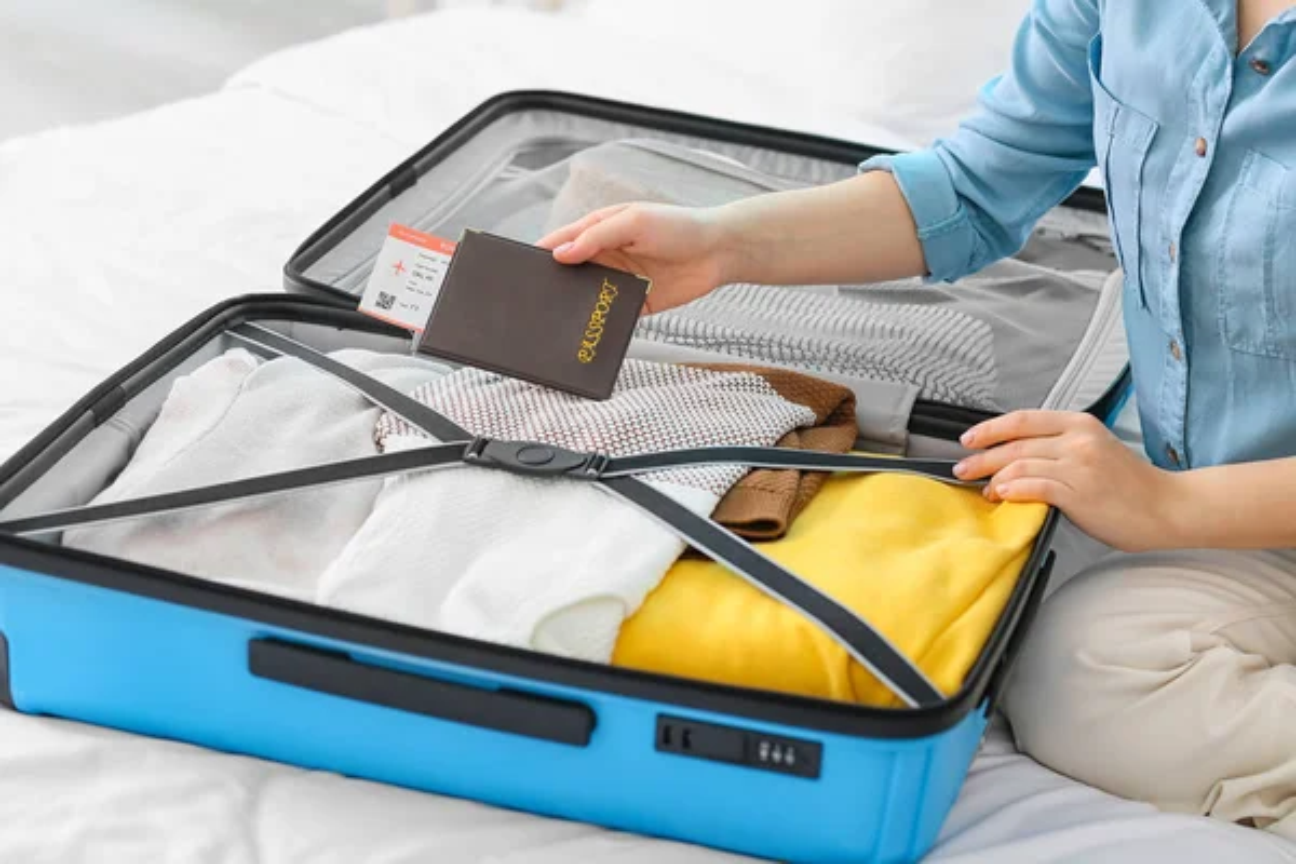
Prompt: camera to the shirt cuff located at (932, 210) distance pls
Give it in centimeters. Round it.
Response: around 180 centimeters

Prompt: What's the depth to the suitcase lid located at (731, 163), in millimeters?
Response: around 2152 millimeters

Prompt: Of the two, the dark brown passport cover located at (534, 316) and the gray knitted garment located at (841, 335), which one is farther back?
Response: the gray knitted garment

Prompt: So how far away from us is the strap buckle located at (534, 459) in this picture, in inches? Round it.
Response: around 61 inches

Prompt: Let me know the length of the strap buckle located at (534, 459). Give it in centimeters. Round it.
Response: around 9 centimeters

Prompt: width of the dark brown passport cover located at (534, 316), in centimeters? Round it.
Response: around 8 centimeters

